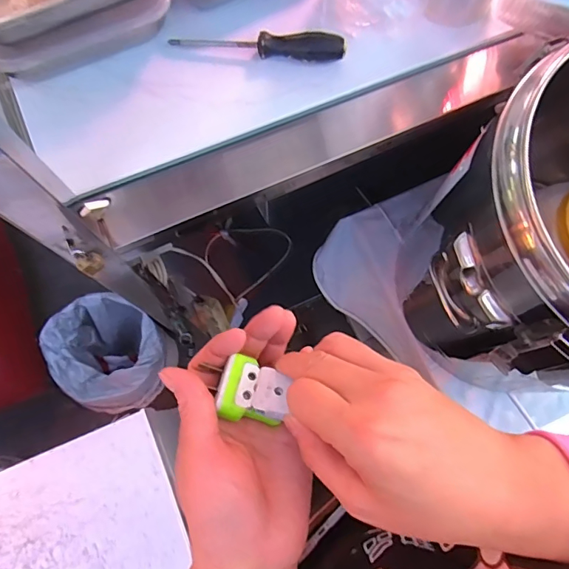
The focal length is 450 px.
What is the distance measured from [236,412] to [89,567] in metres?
0.619

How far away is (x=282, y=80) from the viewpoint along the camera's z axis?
507 mm

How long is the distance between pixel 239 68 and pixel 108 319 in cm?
86.8

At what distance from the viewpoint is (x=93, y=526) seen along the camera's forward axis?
0.713 metres

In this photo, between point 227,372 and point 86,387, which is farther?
point 86,387

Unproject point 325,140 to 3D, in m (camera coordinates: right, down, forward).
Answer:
(0.066, -0.234, 0.737)

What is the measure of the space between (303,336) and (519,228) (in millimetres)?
1115

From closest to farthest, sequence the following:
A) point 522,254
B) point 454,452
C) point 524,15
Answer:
1. point 454,452
2. point 522,254
3. point 524,15

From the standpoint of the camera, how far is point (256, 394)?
0.281m

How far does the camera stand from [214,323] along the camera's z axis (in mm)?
1073

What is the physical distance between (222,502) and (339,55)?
0.445m

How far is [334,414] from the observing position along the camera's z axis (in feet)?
0.740

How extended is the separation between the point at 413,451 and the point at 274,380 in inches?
4.07

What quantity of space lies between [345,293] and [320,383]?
1.835 ft

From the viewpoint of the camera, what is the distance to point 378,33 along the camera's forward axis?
0.524 meters

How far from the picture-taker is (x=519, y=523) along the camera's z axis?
8.45 inches

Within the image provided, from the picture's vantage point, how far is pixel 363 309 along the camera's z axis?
794mm

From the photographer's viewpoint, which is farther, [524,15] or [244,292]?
[244,292]

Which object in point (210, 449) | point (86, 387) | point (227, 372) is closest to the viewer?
point (210, 449)

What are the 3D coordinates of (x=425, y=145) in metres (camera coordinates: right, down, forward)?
(0.366, -0.362, 1.182)

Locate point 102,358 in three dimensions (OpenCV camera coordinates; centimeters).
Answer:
(-50.9, 20.8, 127.2)

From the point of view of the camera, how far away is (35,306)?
4.094 feet

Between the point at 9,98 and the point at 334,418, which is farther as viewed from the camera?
the point at 9,98
